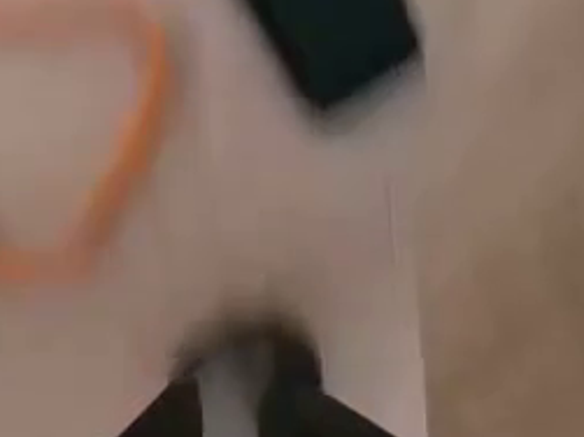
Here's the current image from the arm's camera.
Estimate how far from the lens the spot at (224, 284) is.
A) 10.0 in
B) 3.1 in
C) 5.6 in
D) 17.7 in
C
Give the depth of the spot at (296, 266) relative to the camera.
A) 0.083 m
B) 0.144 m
B
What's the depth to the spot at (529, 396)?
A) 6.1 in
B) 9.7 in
A
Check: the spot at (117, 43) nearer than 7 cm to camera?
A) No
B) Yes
A
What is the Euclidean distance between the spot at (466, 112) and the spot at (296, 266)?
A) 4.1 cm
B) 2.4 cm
A
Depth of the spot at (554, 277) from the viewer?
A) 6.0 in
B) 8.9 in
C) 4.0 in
A
